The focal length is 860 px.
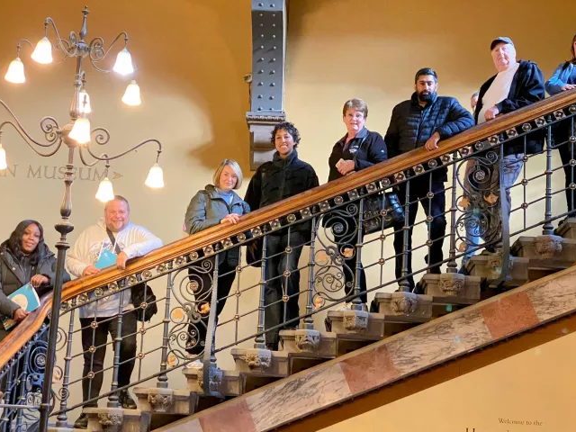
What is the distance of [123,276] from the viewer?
16.2ft

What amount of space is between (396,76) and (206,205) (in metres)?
2.64

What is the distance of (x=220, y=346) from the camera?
6.85 m

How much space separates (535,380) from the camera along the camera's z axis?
15.6 feet

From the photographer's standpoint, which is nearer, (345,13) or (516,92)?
(516,92)

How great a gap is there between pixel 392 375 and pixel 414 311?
370 millimetres

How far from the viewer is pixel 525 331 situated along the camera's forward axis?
483cm

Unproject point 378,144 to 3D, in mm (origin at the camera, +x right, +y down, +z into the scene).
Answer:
(553, -438, 5225)

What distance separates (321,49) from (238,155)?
1.16m

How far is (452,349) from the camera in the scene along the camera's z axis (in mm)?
4686

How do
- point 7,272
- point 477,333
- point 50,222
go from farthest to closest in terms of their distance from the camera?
point 50,222 → point 7,272 → point 477,333

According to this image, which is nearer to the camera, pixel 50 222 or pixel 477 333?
pixel 477 333

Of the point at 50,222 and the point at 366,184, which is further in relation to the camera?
the point at 50,222

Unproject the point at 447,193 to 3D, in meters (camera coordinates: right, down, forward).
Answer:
(1.31, -0.18, 6.99)

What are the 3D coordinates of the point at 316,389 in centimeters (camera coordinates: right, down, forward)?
(16, 95, 469)

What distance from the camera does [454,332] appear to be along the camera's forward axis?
4.71 m

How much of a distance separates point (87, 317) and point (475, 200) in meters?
2.43

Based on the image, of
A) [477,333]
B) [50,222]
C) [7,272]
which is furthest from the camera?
[50,222]

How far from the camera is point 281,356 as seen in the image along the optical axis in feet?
15.5

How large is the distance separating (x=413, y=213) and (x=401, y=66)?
245 cm

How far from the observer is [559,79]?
17.4 ft

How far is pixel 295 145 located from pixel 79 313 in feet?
5.52

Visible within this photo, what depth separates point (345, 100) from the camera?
23.8ft
